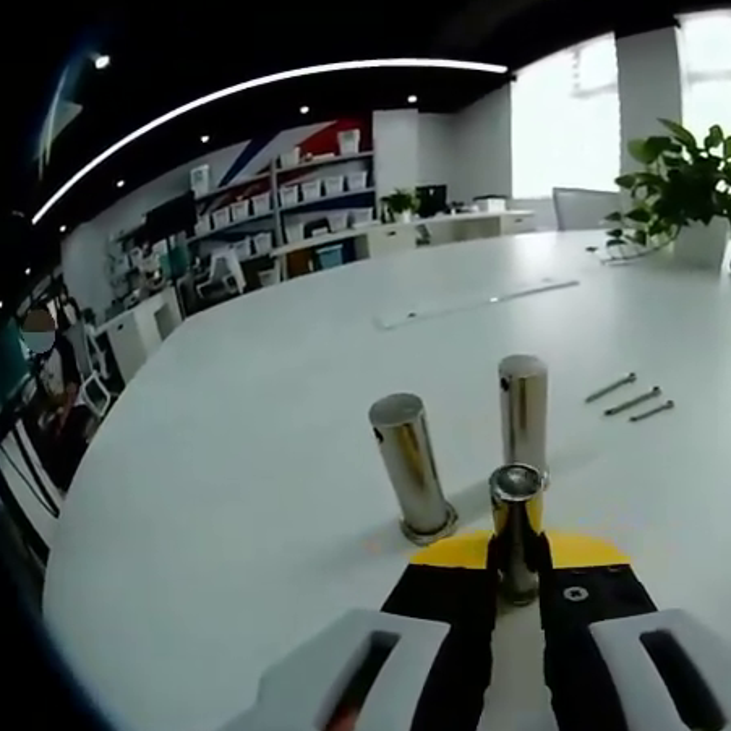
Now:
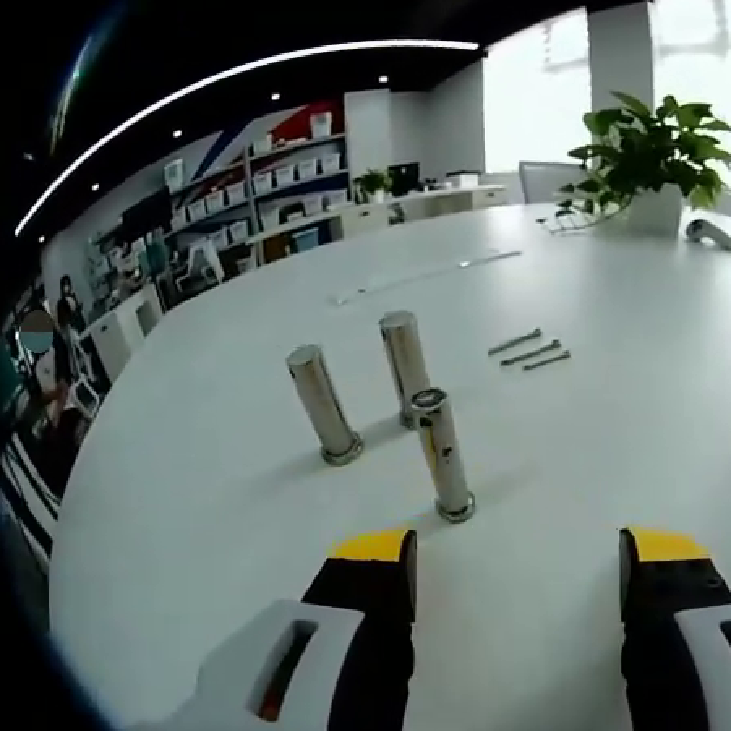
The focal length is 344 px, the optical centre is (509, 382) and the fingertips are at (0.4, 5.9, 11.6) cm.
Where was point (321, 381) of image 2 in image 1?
[422, 451]
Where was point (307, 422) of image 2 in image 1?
[386, 484]
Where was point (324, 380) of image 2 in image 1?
[426, 451]
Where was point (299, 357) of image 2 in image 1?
[391, 416]
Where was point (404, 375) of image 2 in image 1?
[518, 434]
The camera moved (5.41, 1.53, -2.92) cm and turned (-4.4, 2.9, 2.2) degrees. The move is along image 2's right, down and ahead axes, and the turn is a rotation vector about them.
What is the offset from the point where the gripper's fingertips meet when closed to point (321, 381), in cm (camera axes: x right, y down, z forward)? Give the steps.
Same point in image 1: (422, 451)
Lens distortion: too large to triangulate
Depth by eye ≈ 14.9 cm
Right of the camera ≈ -9.1 cm
Down from the camera ≈ -0.1 cm
Offset = (right, down, depth) − fingertips = (-9.1, -0.1, 14.9) − (0.4, 5.9, 11.6) = (-9.5, -6.0, 3.3) cm
Between the fingers? no
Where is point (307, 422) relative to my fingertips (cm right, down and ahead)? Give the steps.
Same point in image 1: (386, 484)
Lens distortion: too large to triangulate
Depth by eye ≈ 20.0 cm
Right of the camera ≈ -13.5 cm
Down from the camera ≈ 2.6 cm
Offset = (right, down, depth) − fingertips = (-13.5, 2.6, 20.0) − (0.4, 5.9, 11.6) = (-13.9, -3.3, 8.4) cm
Between the fingers? no
